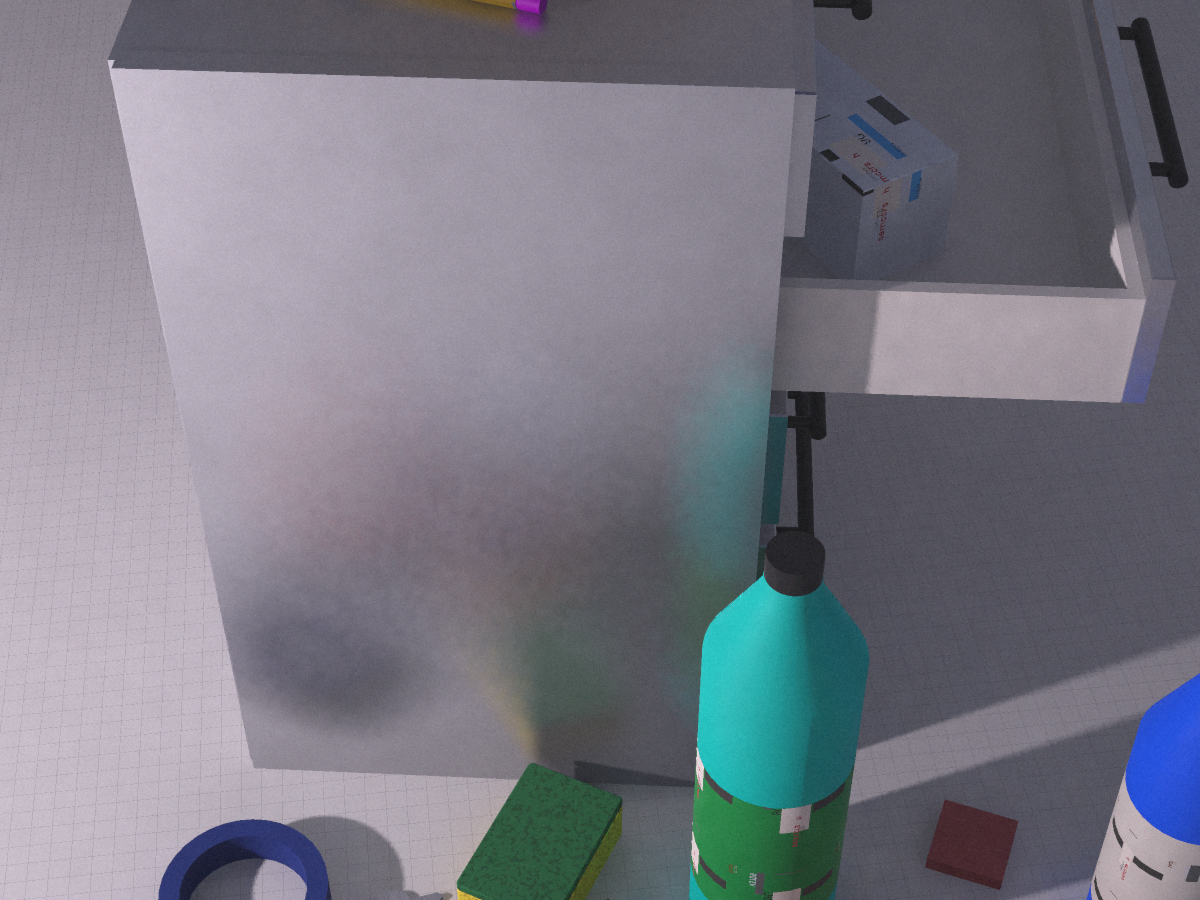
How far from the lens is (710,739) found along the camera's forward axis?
1.078 meters

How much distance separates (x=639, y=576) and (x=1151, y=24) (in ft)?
3.376

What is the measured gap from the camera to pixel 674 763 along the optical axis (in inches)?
49.79

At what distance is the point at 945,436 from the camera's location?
150.9 cm

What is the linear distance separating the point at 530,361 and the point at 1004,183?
33.8 cm

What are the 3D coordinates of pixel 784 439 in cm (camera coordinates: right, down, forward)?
(10.0, -0.6, 109.1)

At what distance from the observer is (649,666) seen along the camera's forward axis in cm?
119.9

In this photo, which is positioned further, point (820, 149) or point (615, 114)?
point (820, 149)

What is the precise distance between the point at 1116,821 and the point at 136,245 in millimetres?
949

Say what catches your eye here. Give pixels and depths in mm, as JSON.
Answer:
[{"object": "bottle", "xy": [777, 734], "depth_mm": 1037}]

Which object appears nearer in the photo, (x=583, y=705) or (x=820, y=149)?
(x=820, y=149)

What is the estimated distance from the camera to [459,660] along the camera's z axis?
47.41 inches

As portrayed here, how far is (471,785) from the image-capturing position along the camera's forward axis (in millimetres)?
1282

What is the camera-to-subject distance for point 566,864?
47.12 inches

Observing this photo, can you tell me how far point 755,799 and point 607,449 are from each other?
8.05 inches

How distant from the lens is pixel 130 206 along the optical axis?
5.607ft

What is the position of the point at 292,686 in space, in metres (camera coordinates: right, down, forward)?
(-0.188, 0.145, 1.231)

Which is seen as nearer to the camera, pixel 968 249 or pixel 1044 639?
pixel 968 249
